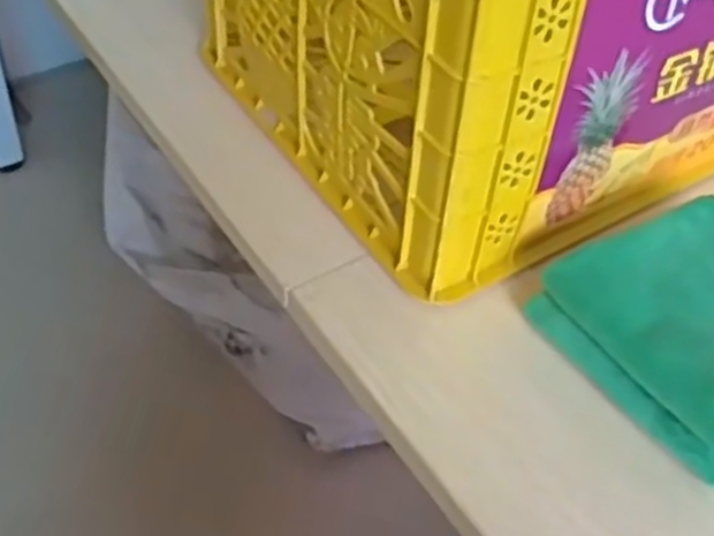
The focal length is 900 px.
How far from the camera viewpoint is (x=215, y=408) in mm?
1761

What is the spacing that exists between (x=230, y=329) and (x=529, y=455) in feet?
3.055

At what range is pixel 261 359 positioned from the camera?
145.4 centimetres

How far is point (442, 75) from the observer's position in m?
0.534

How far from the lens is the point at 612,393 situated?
606mm

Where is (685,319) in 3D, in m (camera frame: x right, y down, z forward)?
(0.216, 0.032, 0.591)

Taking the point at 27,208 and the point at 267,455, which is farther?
the point at 27,208

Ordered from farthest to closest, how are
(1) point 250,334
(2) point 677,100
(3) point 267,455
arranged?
(3) point 267,455 > (1) point 250,334 > (2) point 677,100

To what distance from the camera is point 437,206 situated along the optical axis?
23.83 inches

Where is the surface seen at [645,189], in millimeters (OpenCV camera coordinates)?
(249, -69, 764)

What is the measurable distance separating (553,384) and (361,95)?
0.239 metres

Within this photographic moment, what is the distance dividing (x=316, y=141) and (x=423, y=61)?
0.207 meters

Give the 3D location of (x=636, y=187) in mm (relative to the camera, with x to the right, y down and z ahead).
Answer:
(236, -69, 749)

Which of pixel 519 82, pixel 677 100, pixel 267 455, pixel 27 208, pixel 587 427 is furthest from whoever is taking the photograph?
pixel 27 208

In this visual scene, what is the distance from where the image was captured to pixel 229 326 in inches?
57.82

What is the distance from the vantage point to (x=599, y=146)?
2.104ft

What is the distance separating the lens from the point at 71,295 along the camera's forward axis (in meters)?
2.284

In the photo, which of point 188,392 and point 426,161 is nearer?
point 426,161

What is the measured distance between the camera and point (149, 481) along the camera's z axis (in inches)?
71.37

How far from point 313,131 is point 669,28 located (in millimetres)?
291

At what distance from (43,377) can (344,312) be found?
1821 millimetres

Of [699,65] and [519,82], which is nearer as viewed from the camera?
[519,82]

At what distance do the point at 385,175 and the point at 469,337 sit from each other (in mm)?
135
